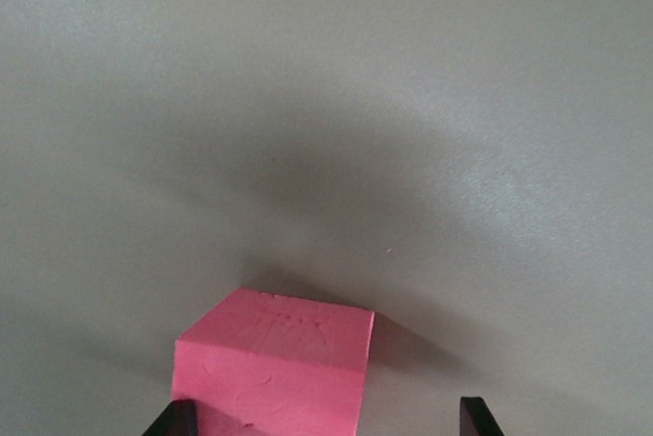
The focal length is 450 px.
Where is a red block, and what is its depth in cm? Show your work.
Position in the image: (270, 366)
Edge pixels: (171, 390), (356, 421)
Span in pixels = √((356 - 171)² + (421 - 390)²) = 188 px
True span ≈ 5.9 cm
Depth = focal length · true span / span in pixels = 450 · 5.9 / 188 = 14.1 cm
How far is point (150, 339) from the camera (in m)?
0.200
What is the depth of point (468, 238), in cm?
18.3
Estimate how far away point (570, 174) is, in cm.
17.6
